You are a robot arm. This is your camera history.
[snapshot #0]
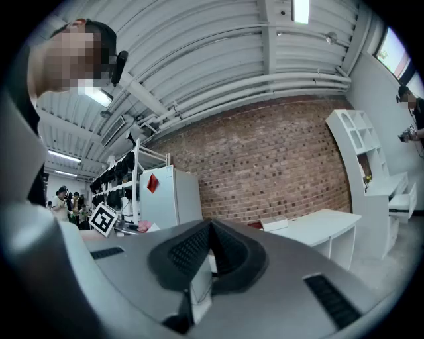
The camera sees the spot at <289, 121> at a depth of 118.3 cm.
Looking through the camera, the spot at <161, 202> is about 82.4 cm away.
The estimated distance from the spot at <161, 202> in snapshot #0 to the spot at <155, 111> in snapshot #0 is 157.3 cm.
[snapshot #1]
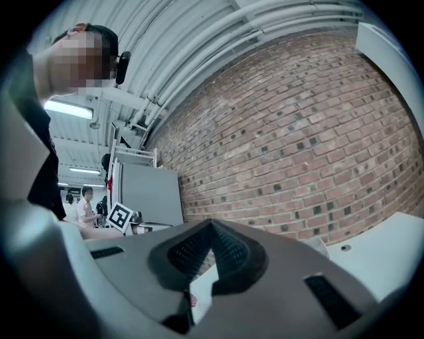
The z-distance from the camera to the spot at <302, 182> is 41.9 cm.
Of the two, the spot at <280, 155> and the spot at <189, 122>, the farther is the spot at <189, 122>.
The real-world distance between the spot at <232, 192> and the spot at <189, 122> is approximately 87.3 cm.
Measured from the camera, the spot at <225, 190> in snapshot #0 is 127.4 cm away.
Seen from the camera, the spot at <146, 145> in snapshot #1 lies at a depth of 200.2 cm.
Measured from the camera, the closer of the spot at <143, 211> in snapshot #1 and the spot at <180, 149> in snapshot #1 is the spot at <143, 211> in snapshot #1.
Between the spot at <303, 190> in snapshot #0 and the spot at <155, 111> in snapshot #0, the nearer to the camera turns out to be the spot at <303, 190> in snapshot #0.
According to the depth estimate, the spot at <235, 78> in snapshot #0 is 129.0 cm from the camera.
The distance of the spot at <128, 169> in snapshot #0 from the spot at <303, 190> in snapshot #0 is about 221.4 cm.
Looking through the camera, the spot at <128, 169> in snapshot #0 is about 105.7 cm away.
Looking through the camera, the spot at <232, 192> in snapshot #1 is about 65.8 cm away.
